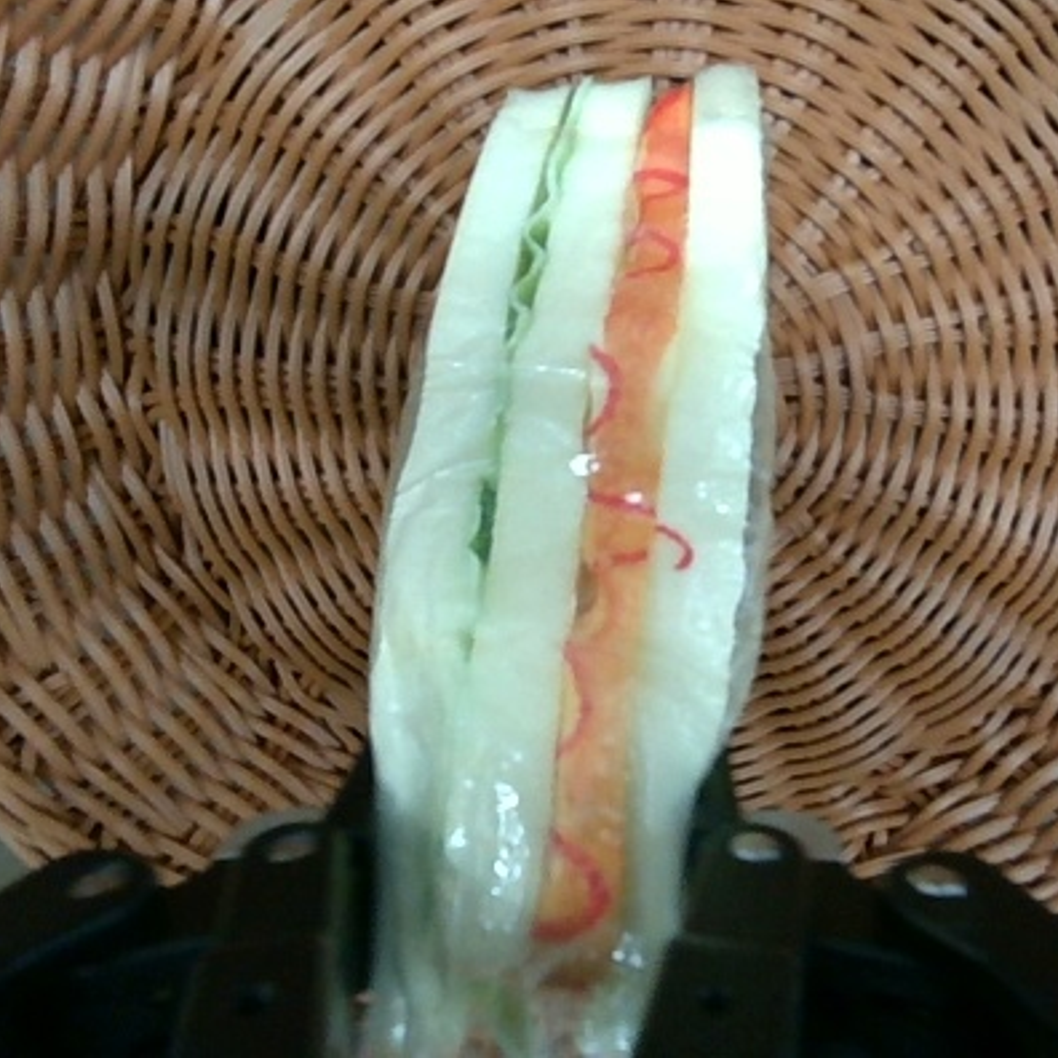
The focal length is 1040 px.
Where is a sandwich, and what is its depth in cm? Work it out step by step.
Location: (570, 581)
Edges: (384, 550), (763, 577)
Apparent span = sqrt((763 - 384)^2 + (577 - 550)^2) = 380 px
True span: about 5.2 cm
Depth = focal length * true span / apparent span = 1040 * 5.2 / 380 = 14.2 cm
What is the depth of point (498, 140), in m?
0.17
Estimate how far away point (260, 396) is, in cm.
21.6
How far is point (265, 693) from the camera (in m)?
0.23
